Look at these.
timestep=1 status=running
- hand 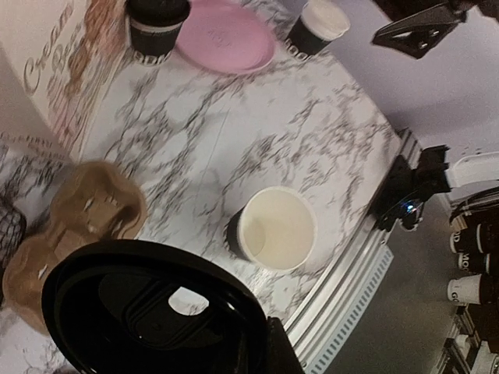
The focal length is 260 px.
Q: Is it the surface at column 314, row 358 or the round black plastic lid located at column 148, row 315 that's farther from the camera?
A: The surface at column 314, row 358.
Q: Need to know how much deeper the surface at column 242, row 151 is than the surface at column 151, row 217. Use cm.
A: 7.3 cm.
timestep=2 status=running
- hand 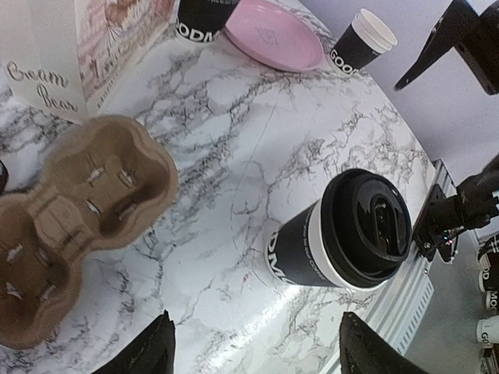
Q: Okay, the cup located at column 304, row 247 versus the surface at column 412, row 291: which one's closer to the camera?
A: The cup located at column 304, row 247.
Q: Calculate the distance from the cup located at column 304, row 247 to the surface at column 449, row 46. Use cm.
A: 17.3 cm.
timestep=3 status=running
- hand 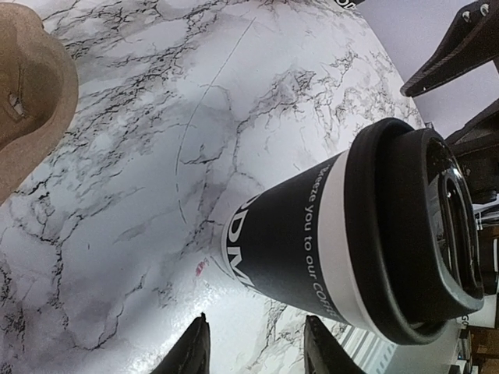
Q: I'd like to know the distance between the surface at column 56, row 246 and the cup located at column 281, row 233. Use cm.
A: 11.5 cm.
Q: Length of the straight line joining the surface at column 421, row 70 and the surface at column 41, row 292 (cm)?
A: 22.1 cm.
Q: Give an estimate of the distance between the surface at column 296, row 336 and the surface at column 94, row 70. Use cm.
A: 23.8 cm.
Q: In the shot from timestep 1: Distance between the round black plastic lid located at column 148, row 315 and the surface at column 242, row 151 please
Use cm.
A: 32.2 cm.
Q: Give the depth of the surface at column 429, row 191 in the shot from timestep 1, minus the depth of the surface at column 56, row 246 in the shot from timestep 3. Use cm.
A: 30.4 cm.
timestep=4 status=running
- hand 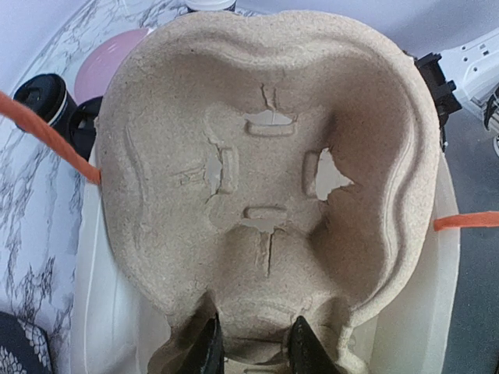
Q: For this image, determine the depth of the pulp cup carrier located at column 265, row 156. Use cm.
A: 10.3 cm.
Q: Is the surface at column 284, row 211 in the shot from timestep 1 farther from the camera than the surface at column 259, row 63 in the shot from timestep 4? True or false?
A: True.
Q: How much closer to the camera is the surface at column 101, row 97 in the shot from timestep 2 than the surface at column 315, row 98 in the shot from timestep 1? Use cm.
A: 26.4 cm.
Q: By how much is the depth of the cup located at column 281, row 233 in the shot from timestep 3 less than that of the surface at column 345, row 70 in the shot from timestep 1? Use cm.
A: 45.1 cm.
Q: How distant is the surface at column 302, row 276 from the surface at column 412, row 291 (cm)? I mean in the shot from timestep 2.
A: 27.6 cm.
